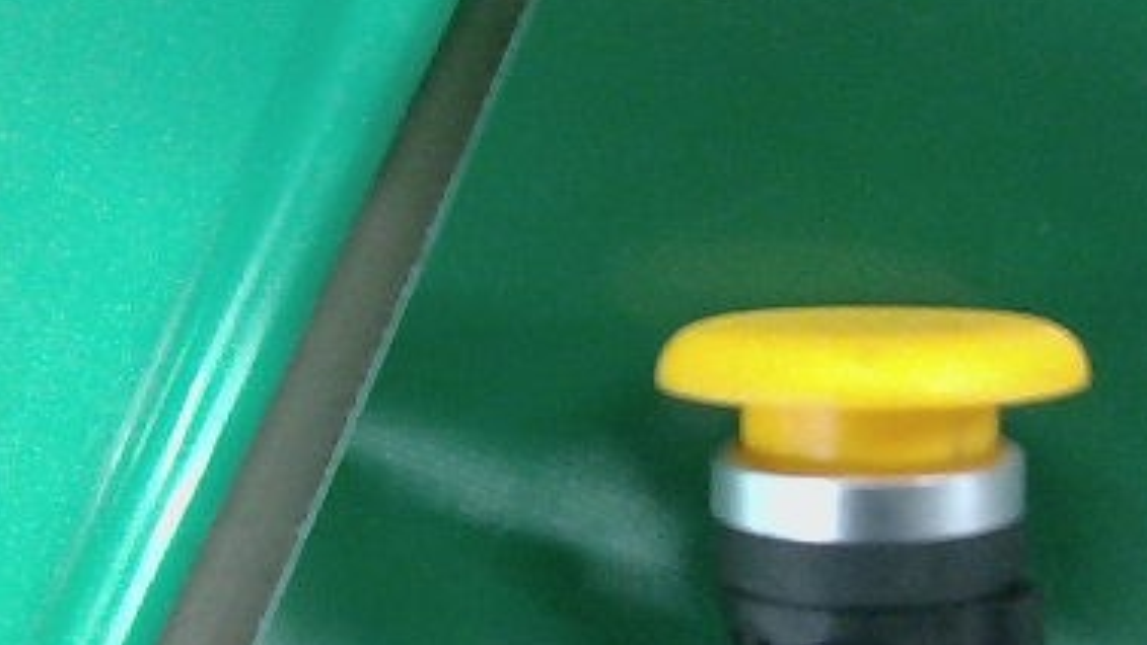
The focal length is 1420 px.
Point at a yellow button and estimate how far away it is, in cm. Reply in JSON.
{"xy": [850, 390], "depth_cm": 11.8}
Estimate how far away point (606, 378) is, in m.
0.148
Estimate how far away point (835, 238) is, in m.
0.146
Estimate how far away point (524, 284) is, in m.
0.146
